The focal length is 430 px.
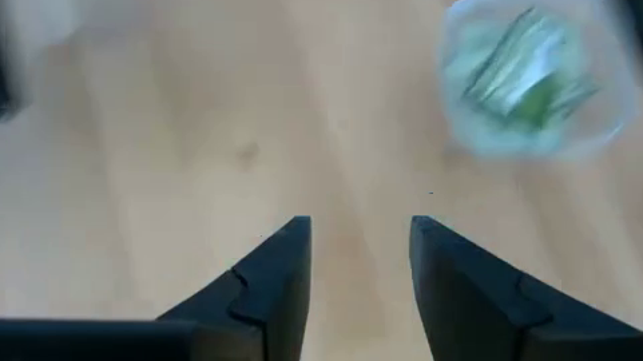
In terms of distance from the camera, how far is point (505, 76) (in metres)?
0.203

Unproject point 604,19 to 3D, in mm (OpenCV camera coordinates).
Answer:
(171, -98, 261)

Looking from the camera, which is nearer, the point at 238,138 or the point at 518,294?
the point at 518,294

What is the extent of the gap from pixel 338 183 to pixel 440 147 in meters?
0.063

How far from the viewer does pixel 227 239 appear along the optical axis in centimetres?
25.8

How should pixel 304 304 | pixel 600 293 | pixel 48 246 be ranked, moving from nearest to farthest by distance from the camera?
pixel 304 304
pixel 600 293
pixel 48 246

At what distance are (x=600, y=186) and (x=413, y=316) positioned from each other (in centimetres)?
12.9

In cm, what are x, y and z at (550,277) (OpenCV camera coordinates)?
(12.6, 5.3, 24.4)

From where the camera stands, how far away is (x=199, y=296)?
66 mm

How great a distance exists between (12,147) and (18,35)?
7.8cm

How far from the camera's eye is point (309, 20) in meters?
0.270

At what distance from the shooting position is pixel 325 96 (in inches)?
10.41

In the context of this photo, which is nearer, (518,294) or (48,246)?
(518,294)

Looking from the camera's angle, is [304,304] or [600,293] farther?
[600,293]

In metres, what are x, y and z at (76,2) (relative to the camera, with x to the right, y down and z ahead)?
(-0.166, -0.121, 0.282)

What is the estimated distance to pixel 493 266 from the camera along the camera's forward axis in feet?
0.255

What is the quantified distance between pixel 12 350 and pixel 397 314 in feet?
0.755

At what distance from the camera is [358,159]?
10.19 inches

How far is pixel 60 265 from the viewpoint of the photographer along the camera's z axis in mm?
262

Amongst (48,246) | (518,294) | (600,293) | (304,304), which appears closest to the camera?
(518,294)

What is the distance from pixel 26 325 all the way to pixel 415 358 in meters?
0.237

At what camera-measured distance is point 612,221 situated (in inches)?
9.71

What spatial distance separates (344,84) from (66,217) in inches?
7.54
